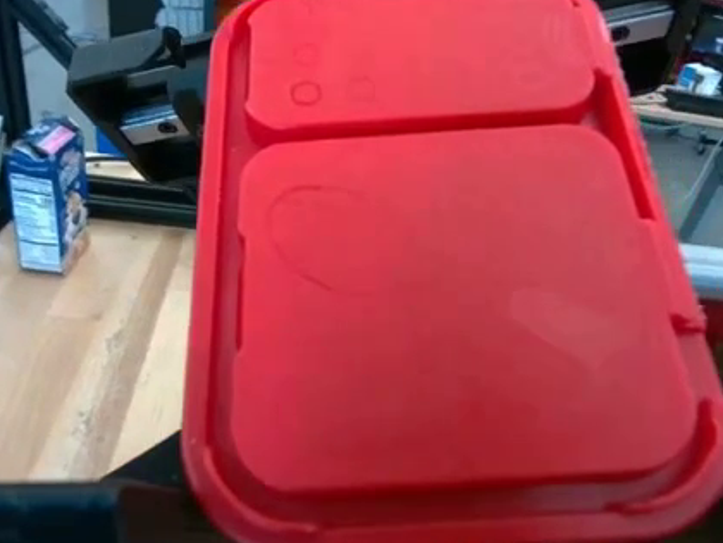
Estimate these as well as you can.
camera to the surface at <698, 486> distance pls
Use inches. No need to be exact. 2 inches.
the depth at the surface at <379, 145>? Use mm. 61 millimetres.
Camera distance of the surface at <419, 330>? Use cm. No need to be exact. 5 centimetres.
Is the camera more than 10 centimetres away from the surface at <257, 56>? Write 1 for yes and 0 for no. 0
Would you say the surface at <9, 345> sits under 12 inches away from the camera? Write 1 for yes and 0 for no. 0
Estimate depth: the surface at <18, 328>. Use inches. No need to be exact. 16 inches.
